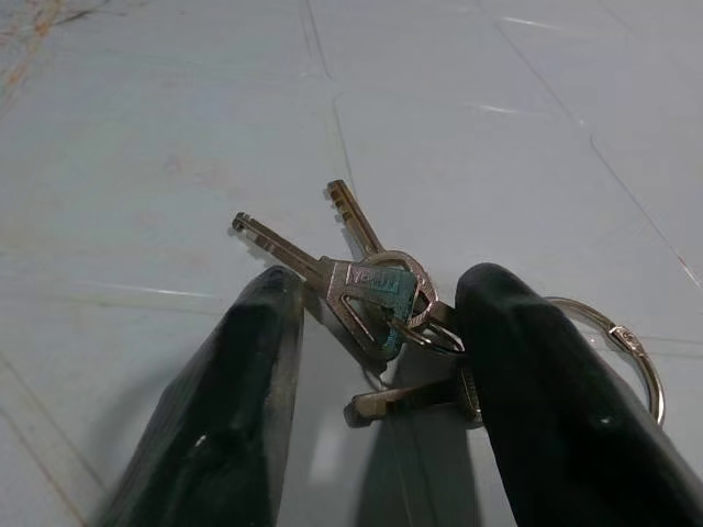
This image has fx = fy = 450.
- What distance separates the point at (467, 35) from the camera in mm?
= 227
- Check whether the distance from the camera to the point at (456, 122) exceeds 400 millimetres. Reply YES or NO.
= NO
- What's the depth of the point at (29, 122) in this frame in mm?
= 136
